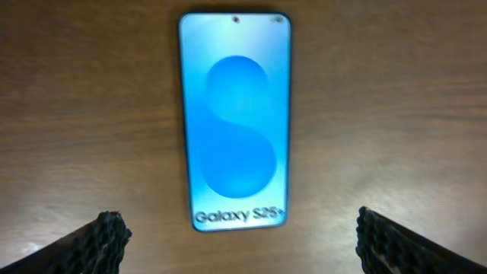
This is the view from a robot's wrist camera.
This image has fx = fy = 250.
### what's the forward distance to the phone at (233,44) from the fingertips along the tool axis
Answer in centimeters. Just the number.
10.3

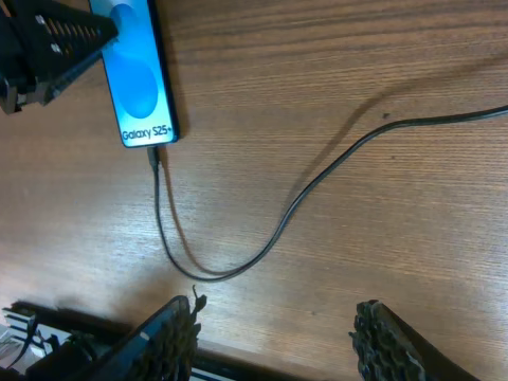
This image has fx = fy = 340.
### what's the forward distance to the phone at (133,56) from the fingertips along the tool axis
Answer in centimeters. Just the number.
27.4

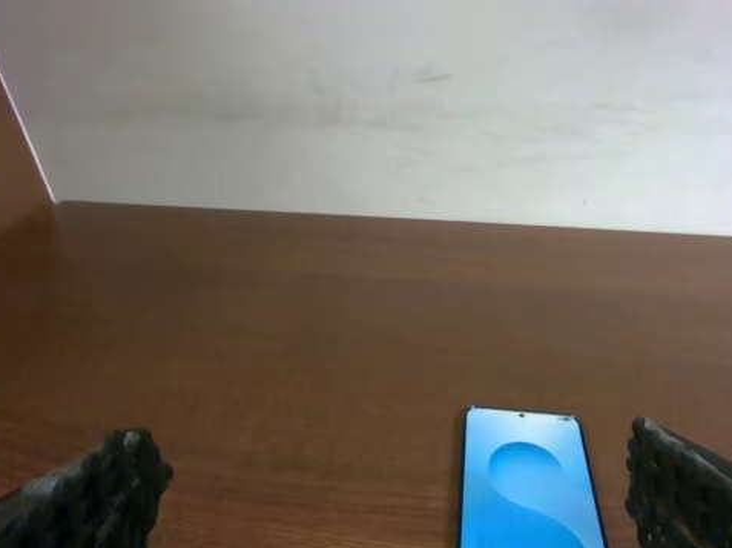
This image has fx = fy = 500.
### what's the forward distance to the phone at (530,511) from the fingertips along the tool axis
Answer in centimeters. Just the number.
11.5

